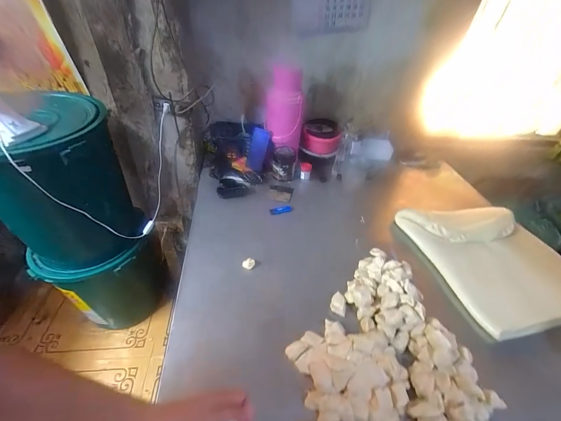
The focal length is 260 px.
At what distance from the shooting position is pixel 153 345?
1.325m

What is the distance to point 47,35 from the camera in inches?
37.59

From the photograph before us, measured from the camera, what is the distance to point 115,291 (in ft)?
4.150

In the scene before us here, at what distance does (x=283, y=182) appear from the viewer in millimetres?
1081

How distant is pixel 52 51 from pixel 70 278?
2.939 feet

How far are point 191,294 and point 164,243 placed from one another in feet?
2.280

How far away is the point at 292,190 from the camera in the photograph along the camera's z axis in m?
1.008

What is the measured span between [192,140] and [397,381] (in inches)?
38.60

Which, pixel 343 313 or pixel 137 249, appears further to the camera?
pixel 137 249

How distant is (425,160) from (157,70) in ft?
3.831

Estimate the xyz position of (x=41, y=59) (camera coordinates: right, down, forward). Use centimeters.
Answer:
(-94.1, -59.7, 101.7)

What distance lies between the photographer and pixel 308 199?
985mm

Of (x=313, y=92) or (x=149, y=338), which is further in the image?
(x=149, y=338)

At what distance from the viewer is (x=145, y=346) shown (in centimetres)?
132.7

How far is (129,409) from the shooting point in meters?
0.352

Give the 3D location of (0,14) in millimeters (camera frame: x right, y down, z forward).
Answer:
(-972, -682, 897)

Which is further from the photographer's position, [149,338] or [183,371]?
[149,338]

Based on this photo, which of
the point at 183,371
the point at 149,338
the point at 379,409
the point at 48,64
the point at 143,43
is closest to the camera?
the point at 379,409

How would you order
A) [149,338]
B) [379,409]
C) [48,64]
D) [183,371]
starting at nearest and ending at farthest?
[379,409]
[183,371]
[48,64]
[149,338]

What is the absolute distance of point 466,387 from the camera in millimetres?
511

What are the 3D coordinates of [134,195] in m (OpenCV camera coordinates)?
(-0.637, -0.067, 1.130)

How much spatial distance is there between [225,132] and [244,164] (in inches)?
6.84

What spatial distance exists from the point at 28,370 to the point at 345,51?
52.29 inches
